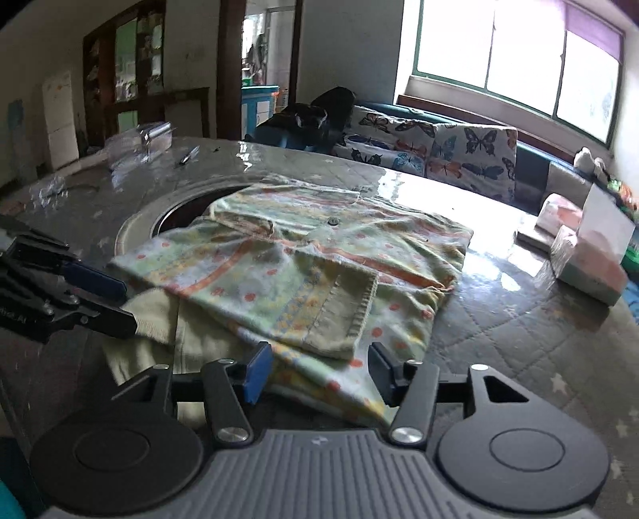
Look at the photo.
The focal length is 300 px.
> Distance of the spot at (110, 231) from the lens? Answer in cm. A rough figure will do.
Approximately 32cm.
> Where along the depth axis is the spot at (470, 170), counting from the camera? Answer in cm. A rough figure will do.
The depth is 155cm.
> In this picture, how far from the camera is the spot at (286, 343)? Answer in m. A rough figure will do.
About 0.19m from the camera.
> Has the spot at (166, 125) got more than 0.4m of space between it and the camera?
Yes
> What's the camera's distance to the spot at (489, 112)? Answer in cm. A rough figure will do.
That's 191cm.
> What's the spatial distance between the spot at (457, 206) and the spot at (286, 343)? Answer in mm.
~403mm
